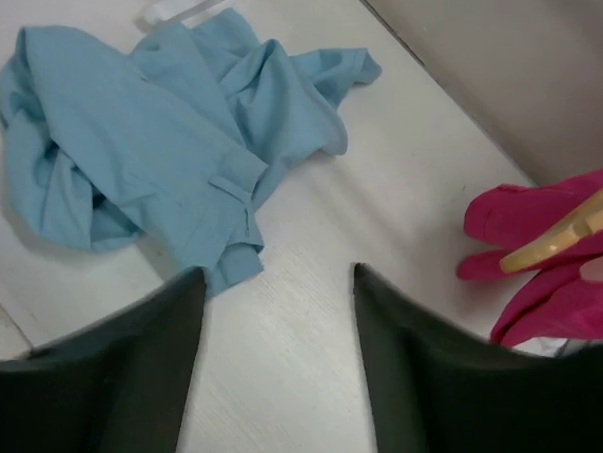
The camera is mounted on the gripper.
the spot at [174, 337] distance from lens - 10.6 cm
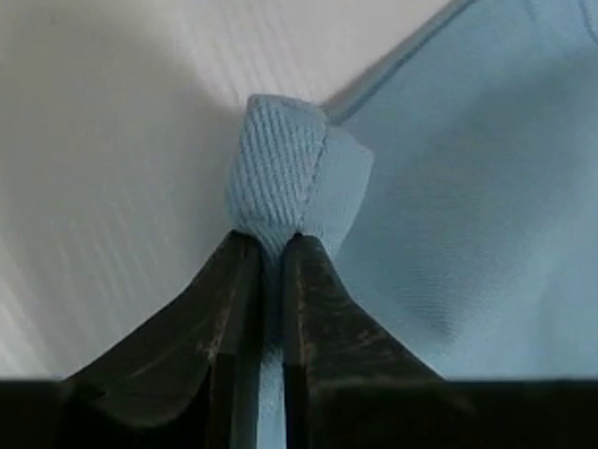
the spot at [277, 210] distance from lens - 14.2 cm
